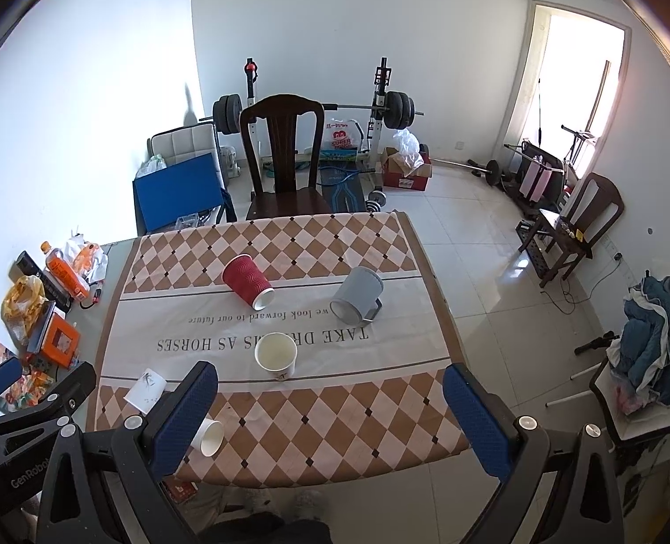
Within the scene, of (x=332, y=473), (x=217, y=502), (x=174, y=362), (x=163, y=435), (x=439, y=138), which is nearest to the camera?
(x=163, y=435)

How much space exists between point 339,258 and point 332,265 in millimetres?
33

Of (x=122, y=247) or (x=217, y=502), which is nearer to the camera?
(x=217, y=502)

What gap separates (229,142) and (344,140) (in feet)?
3.600

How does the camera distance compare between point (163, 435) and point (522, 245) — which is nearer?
point (163, 435)

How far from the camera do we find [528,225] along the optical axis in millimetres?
2060

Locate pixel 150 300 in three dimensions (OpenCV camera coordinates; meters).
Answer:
(-0.493, 0.071, 0.602)

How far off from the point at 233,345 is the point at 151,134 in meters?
1.441

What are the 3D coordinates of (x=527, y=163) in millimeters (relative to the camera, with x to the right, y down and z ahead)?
(2176, -1263, 2322)

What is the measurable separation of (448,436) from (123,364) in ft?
2.460

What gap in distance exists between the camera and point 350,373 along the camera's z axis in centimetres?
52.2

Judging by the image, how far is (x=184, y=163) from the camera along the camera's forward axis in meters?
1.162

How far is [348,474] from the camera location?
1.277 feet

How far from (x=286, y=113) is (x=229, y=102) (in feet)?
2.629

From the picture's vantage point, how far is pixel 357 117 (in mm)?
2218

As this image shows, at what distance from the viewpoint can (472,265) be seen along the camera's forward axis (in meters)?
1.727

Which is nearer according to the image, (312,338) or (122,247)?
(312,338)

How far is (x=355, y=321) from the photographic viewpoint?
0.574 meters

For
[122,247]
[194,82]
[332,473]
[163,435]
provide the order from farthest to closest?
1. [194,82]
2. [122,247]
3. [332,473]
4. [163,435]

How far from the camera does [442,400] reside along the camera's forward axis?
0.483 m

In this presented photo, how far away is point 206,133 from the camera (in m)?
1.202

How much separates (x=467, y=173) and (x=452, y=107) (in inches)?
31.35

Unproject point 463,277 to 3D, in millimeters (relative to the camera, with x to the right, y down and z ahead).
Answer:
(842, 30, 1647)
